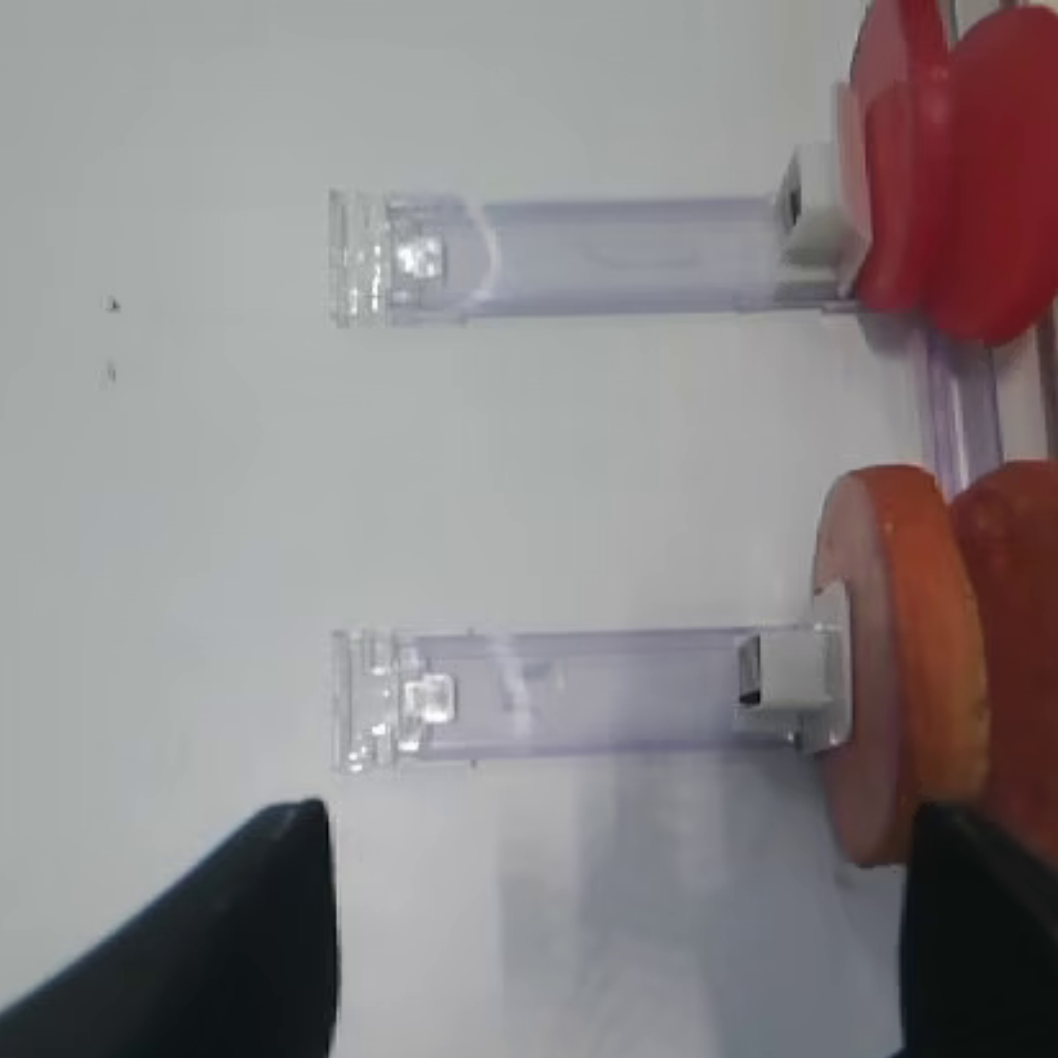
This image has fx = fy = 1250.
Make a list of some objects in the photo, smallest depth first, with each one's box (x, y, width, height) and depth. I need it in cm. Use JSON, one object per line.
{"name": "orange round sponge", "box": [814, 465, 175, 400], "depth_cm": 24.8}
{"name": "red round disc", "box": [850, 0, 103, 313], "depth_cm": 31.1}
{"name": "clear plastic slider", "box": [334, 585, 519, 188], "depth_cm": 34.0}

